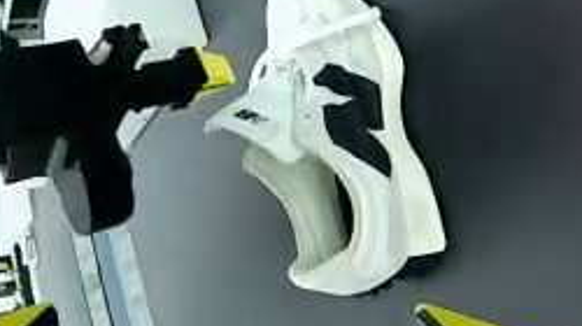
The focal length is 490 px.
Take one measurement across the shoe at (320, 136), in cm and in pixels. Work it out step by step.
Actual size ≈ 13.9 cm
Endpoints: (253, 174), (401, 91)
Apparent size = √((401 - 253)² + (174 - 91)²) = 170 px
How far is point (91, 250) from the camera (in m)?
1.320
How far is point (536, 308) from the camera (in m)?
0.291
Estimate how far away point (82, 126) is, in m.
0.262
